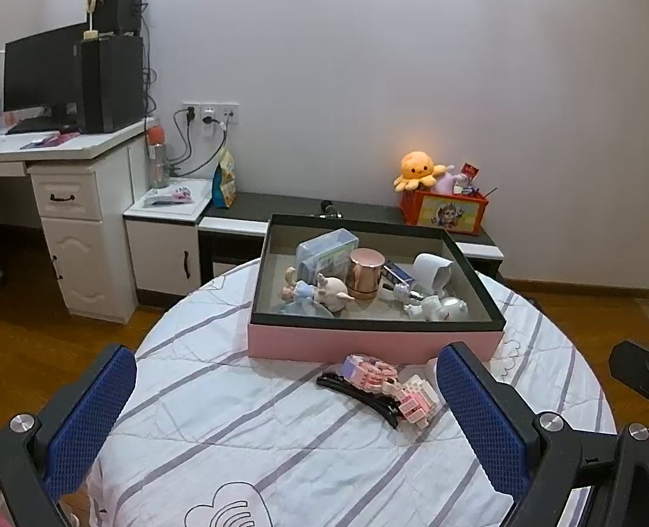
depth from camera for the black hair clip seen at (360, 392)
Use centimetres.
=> Somewhere near 33.5 centimetres.
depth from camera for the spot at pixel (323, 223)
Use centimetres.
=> Somewhere near 54.8 centimetres.
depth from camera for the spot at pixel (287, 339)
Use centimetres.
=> Somewhere near 35.5 centimetres.
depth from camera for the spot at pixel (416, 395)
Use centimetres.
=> Somewhere near 31.0 centimetres.
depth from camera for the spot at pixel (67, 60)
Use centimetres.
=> Somewhere near 105.7 centimetres.
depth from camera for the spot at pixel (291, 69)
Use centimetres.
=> Somewhere near 130.3 centimetres.
